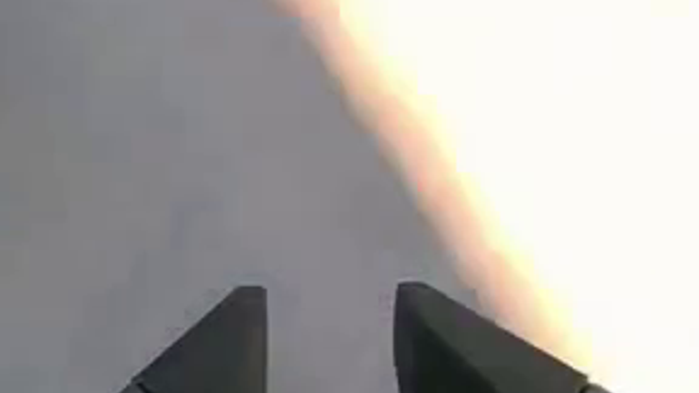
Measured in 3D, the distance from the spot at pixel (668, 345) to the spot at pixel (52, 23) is 18 cm.
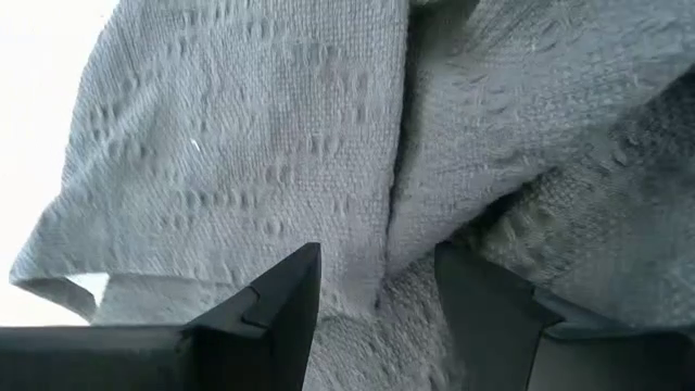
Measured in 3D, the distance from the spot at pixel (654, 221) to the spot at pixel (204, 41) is 16 cm.
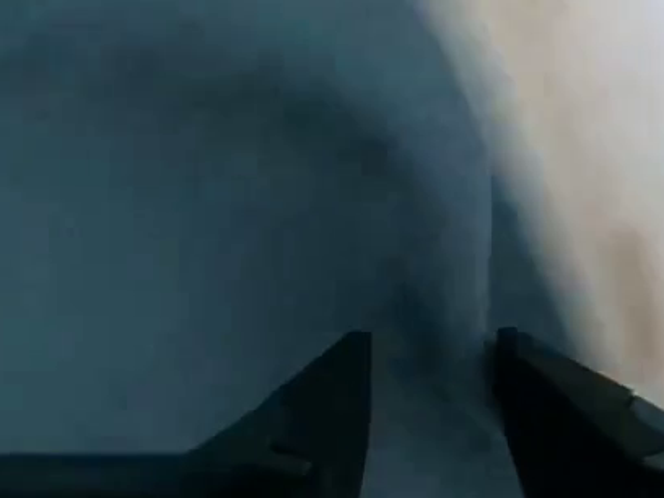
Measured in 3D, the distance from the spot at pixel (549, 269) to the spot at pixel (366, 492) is 7 cm.
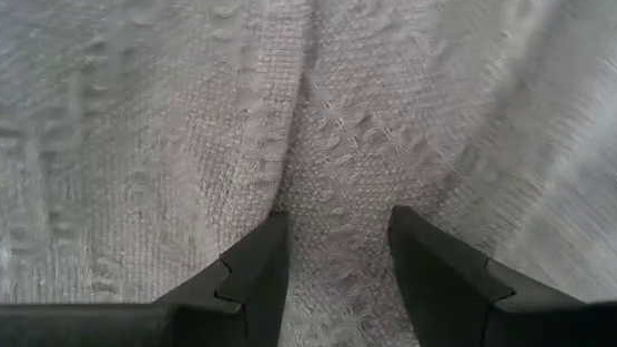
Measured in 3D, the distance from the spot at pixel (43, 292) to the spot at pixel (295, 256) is 8 cm.
